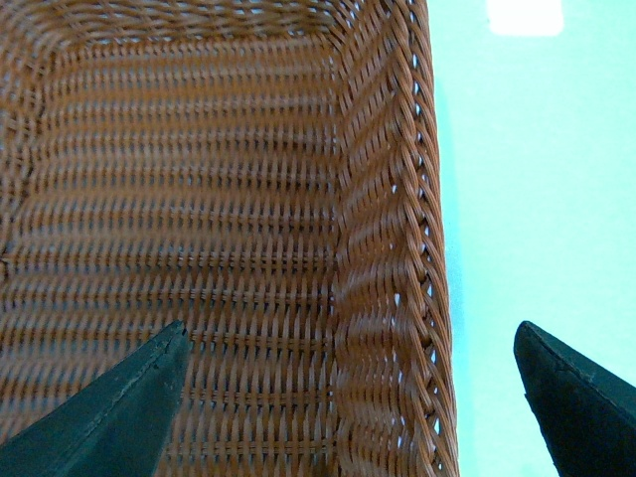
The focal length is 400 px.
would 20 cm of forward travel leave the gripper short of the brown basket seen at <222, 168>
No

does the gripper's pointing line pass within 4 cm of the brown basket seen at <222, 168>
No

